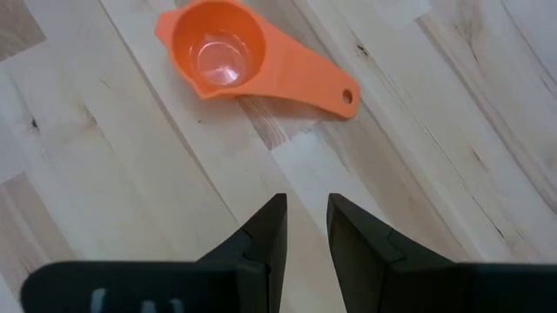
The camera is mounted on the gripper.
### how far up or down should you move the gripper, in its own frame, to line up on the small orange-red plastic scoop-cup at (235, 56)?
For the arm to point straight at the small orange-red plastic scoop-cup at (235, 56), its up/down shift in the gripper's frame is 2.1 in up.

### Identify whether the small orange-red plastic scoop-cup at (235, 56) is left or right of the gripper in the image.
Left.

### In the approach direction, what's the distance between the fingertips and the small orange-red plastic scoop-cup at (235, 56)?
The small orange-red plastic scoop-cup at (235, 56) is 4.3 in ahead.

